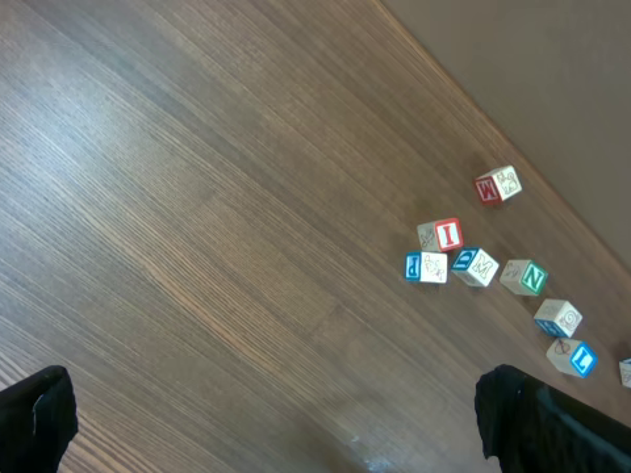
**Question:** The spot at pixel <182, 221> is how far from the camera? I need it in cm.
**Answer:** Looks like 39.0 centimetres.

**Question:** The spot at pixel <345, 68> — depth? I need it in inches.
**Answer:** 18.1 inches from the camera.

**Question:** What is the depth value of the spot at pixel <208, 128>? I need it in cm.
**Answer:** The spot at pixel <208, 128> sits about 40.5 centimetres away.

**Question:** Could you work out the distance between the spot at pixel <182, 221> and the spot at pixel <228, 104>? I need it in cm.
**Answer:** approx 12.4 centimetres

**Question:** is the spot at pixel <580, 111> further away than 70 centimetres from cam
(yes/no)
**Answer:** no

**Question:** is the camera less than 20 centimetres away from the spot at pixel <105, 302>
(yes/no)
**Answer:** no

